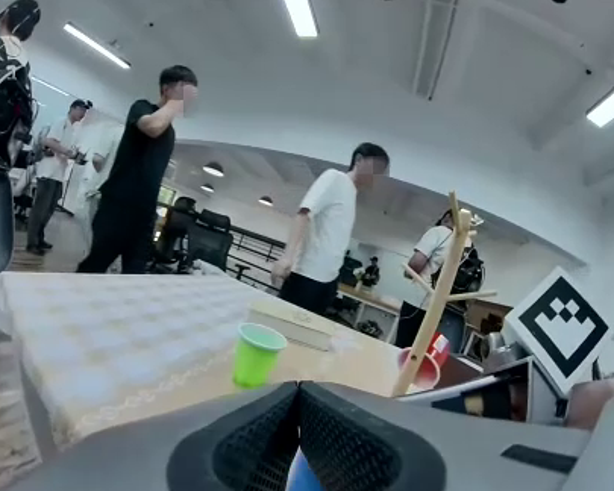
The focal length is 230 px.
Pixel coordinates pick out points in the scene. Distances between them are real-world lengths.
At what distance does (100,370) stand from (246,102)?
4.23 m

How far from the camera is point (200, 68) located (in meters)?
3.80

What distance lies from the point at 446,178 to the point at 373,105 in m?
1.42

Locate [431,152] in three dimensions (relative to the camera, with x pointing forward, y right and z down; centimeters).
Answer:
(277.9, 162.8, -125.2)

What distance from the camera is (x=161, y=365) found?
0.25 m

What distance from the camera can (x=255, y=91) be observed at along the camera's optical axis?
3.46 m

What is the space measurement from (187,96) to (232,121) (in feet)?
8.96

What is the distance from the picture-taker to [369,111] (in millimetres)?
3016

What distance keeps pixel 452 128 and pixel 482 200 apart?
3.501 ft

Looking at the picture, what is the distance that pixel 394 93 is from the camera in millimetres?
2943

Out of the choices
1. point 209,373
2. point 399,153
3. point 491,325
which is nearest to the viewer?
point 209,373

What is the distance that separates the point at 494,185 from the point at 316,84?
290.3 centimetres

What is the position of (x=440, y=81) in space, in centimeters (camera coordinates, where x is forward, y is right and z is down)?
(251.5, 175.0, -220.2)

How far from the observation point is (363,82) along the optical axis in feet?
10.02

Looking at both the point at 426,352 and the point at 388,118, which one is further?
the point at 388,118

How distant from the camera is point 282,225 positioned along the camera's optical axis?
17.807 feet

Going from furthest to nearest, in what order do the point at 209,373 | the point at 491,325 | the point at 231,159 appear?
the point at 231,159, the point at 491,325, the point at 209,373

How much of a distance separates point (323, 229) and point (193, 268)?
135.0 cm

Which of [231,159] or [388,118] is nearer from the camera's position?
[388,118]

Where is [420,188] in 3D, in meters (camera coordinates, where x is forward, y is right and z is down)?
(2.822, 1.466, -0.756)

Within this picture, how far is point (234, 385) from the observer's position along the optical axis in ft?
0.91

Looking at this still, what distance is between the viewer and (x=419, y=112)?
9.366 ft
